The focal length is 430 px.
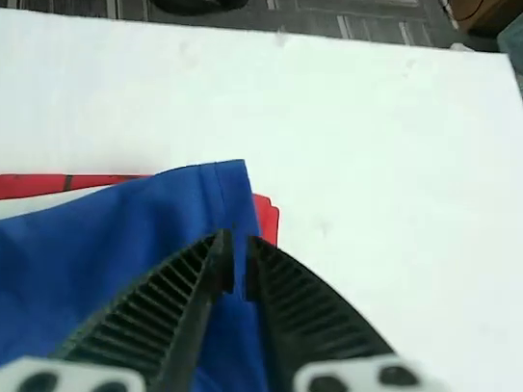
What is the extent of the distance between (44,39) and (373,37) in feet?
3.78

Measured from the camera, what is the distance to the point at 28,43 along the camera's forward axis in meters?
0.27

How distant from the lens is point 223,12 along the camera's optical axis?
3.757 feet

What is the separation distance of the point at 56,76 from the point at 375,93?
22.3cm

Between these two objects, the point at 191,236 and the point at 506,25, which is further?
the point at 506,25

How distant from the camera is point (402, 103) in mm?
335

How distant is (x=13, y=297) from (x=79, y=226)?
1.43 inches

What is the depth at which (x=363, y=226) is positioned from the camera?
288 millimetres

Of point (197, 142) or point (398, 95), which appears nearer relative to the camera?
point (197, 142)

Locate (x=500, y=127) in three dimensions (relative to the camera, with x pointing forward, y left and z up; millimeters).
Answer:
(355, -194, 56)

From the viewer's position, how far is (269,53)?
0.32 meters

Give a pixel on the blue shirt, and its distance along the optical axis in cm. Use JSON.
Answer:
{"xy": [85, 269], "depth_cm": 18.4}

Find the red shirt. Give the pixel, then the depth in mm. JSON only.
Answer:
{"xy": [45, 185], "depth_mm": 227}

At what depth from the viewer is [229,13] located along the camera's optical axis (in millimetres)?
1149

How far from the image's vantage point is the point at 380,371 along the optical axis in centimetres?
7.8

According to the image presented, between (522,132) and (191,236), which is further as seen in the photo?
(522,132)

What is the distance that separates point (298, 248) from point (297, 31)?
1.04 m

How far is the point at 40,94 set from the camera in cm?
25.8

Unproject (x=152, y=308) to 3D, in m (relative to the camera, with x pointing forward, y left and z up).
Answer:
(0.099, 0.025, -0.025)
